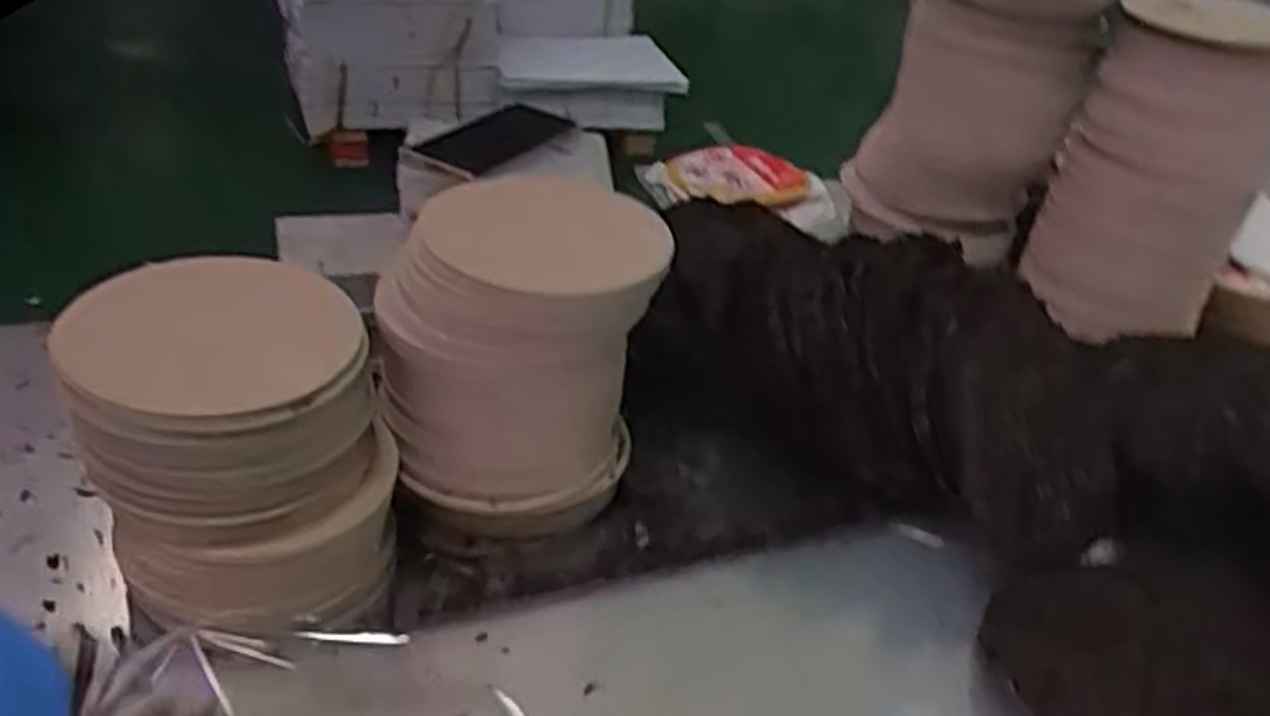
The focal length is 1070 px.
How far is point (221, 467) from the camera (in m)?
0.555
